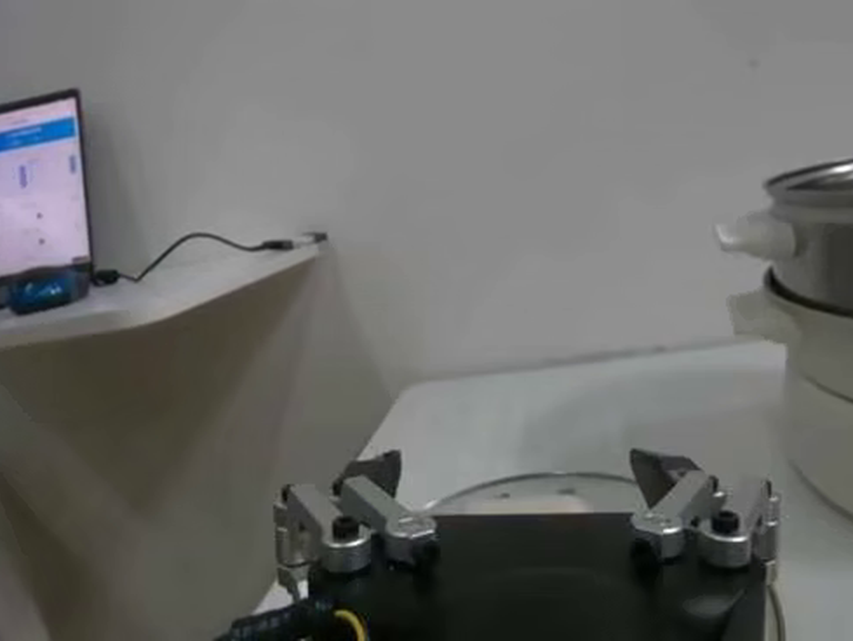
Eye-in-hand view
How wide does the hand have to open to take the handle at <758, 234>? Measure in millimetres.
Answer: about 48 millimetres
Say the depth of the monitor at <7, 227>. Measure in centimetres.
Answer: about 75.1 centimetres
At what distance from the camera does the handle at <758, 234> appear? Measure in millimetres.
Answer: about 376 millimetres
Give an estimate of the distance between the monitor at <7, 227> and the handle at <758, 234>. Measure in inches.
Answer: about 35.2 inches
